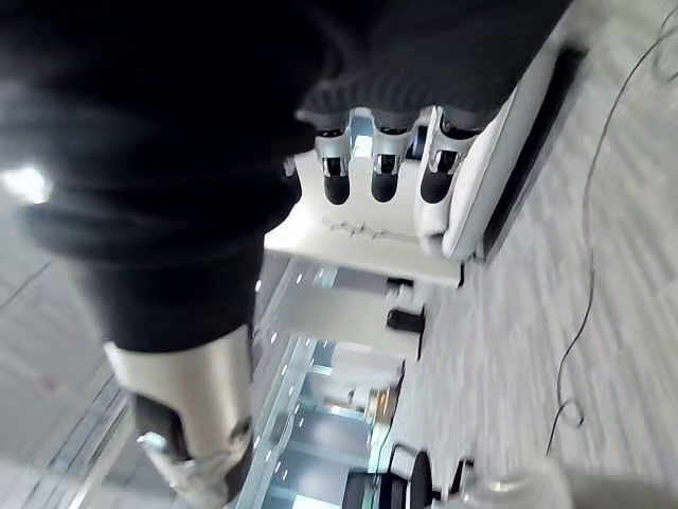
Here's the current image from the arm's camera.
Query: Find how much deeper the spot at pixel (443, 146) is than the spot at pixel (136, 340) in this image. (Unit: centimetres)
Result: Behind the spot at pixel (136, 340), at a greater camera distance, sits the spot at pixel (443, 146), by 6.2 cm.
Query: In three-dimensional space, how far apart are the spot at pixel (128, 330) and the spot at pixel (293, 62)? (Unit: centimetres)
Result: Between the spot at pixel (128, 330) and the spot at pixel (293, 62), the distance is 6.6 cm.
Query: Let me know the depth of the spot at pixel (128, 330). (Unit: centimetres)
Result: The spot at pixel (128, 330) is at a depth of 7.2 cm.
Query: please estimate depth for the spot at pixel (216, 328)
(Unit: centimetres)
Result: The distance between the lens and the spot at pixel (216, 328) is 7.9 cm.
Query: Measure how much further back the spot at pixel (234, 323) is relative to the spot at pixel (353, 31). (Unit: centimetres)
Result: The depth of the spot at pixel (234, 323) exceeds that of the spot at pixel (353, 31) by 2.0 cm.
Query: Can you tell how far the spot at pixel (293, 62) is from the camera? (Unit: centimetres)
Result: The depth of the spot at pixel (293, 62) is 5.9 cm.
